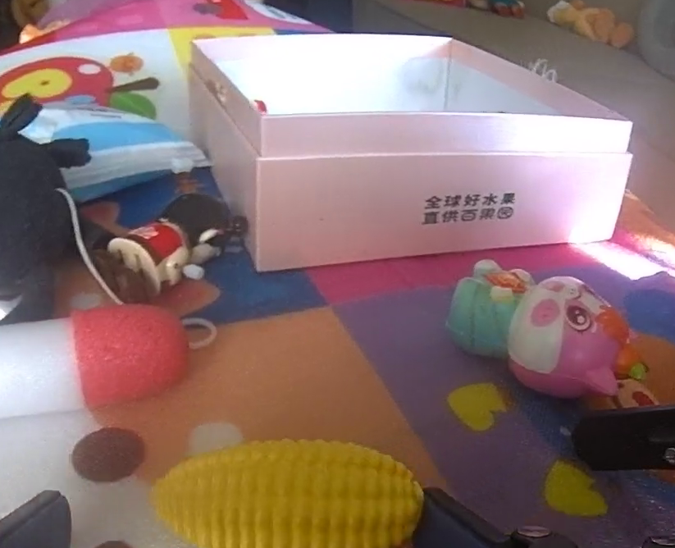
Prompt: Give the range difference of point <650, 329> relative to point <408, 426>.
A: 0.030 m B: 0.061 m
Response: B

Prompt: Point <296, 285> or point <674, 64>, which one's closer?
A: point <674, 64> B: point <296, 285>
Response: B

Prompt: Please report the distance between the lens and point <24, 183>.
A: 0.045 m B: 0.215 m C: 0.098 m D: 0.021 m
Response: B

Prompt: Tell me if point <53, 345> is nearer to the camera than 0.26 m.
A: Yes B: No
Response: A

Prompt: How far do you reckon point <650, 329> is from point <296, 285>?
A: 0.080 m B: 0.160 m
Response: B

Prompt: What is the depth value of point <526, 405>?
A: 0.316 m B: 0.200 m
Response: B

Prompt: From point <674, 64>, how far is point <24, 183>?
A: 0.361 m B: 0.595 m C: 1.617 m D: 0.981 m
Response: C

